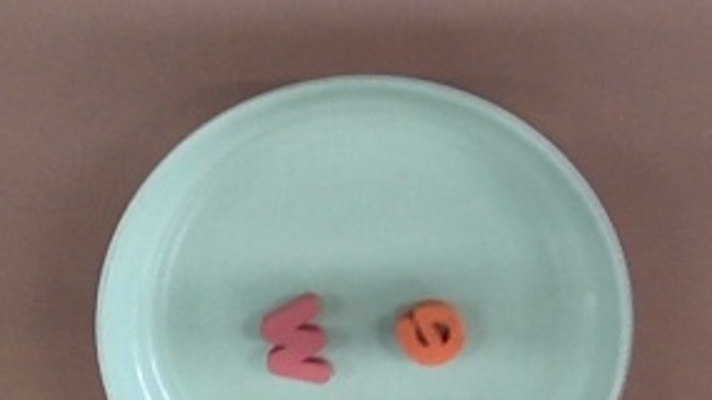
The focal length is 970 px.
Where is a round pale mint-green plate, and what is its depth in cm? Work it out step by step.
Pixel: (375, 193)
Edge pixels: (98, 323), (630, 323)
Size in the image = 630 − 98 = 532 px
Actual size ≈ 19.7 cm
Distance from the camera = focal length × actual size ÷ size in the image = 970 × 19.7 ÷ 532 = 35.9 cm
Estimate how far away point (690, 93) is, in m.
0.366
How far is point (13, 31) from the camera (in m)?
0.347
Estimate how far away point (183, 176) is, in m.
0.348
